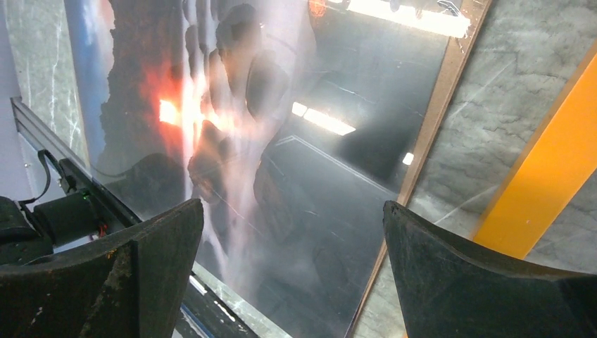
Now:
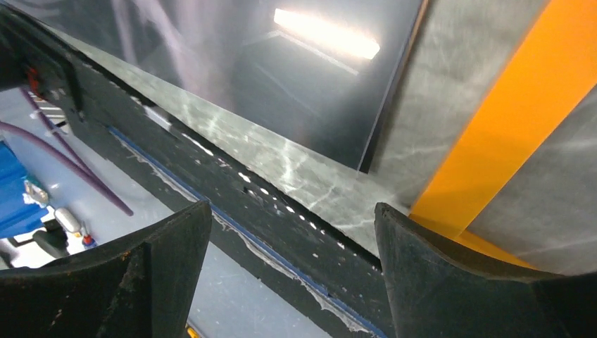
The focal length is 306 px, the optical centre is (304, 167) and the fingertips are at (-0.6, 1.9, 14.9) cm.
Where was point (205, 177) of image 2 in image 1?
[226, 332]
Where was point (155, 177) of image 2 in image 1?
[184, 321]
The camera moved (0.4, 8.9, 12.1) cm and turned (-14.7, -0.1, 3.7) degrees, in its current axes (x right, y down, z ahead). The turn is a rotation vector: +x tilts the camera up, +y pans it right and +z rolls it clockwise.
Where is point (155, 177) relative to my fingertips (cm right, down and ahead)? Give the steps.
Same point in image 1: (184, 321)
Lens distortion: small
Without the rotation = (184, 321) rotated by (14.7, 0.1, -3.7) degrees = (202, 239)
Disparity in y = 239 − 177 = 62 px
Pixels from centre = 239 − 167 = 72 px
Depth = (focal length × move down − pixels from centre × move ahead) ÷ disparity = (306 × 8.9 − 72 × 12.1) ÷ 62 = (2723.4 − 871.2) ÷ 62 = 1852.2 ÷ 62 = 29.9 cm
Right of the camera = (x − centre x) × depth ÷ focal length = (155 − 304) × 29.9 ÷ 306 = -14.6 cm
Down from the camera = (y − centre y) × depth ÷ focal length = (177 − 167) × 29.9 ÷ 306 = 1.0 cm
From the fingertips = (right, down, depth) − fingertips = (-14.6, 1.0, 29.9) − (-0.6, 1.9, 14.9) = (-14.0, -0.9, 15.0) cm
Between the fingers? no
